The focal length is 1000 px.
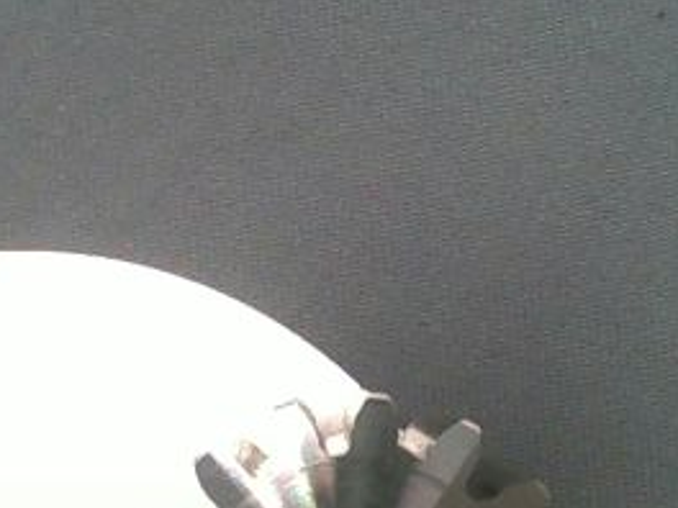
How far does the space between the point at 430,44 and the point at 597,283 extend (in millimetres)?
41

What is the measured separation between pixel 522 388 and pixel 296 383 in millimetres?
32

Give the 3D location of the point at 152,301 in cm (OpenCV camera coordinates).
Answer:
(-2.5, 0.6, 13.3)

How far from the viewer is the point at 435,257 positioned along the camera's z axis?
0.142m

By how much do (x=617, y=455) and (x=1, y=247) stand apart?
92 millimetres

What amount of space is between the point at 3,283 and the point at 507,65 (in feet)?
0.251

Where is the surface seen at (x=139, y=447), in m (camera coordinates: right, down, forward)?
(-0.027, 0.026, 0.130)

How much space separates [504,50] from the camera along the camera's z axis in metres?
0.146

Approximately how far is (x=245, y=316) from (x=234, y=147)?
25mm

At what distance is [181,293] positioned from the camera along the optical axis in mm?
133

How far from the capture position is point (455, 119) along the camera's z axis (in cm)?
14.5

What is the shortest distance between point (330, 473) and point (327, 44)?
77 mm

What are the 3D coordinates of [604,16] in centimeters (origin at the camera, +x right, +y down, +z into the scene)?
(3.7, -3.3, 14.7)

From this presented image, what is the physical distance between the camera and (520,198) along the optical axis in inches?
5.65

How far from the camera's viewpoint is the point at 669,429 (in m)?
0.140

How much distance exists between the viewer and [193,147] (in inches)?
5.61

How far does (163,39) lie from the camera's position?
0.474 feet

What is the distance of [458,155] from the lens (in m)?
0.144
